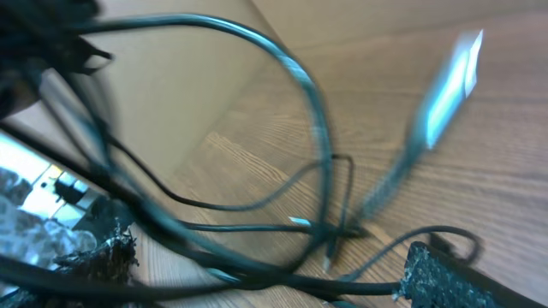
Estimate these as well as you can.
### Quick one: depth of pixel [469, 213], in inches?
roughly 11.0 in

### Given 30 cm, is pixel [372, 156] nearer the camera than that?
nope

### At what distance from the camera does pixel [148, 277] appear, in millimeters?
roughly 612 mm

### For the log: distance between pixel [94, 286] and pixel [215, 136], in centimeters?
roughly 84.3 cm

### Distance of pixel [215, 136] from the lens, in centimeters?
roughly 90.1 cm

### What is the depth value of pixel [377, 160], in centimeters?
roughly 40.0 cm

